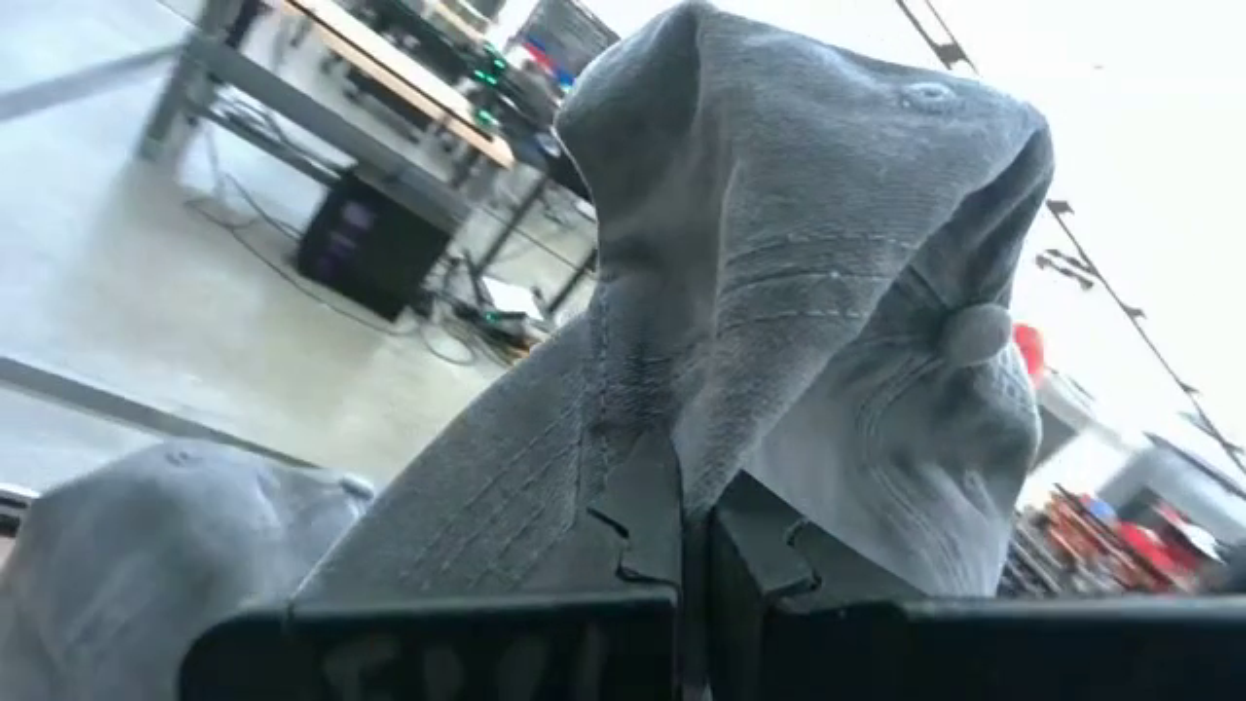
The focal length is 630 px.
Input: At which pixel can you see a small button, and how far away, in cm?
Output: (968, 335), 12.0 centimeters
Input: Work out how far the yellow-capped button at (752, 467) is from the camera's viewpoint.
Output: I don't see a yellow-capped button.
